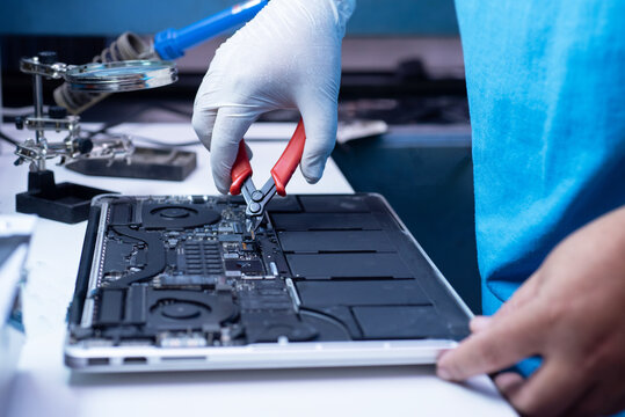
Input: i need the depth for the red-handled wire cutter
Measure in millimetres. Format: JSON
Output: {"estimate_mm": 775}
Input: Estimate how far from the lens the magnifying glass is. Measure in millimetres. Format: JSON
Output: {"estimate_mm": 792}
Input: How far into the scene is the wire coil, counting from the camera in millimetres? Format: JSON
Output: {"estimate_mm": 942}
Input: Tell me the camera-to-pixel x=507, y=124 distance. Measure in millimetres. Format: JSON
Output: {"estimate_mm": 764}
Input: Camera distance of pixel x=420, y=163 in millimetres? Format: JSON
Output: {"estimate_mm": 1072}
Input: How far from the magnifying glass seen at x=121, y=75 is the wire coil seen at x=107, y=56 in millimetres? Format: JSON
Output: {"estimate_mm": 160}
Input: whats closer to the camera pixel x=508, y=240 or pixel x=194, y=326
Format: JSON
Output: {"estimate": "pixel x=194, y=326"}
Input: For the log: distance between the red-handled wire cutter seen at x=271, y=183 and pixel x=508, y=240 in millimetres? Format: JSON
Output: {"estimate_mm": 182}
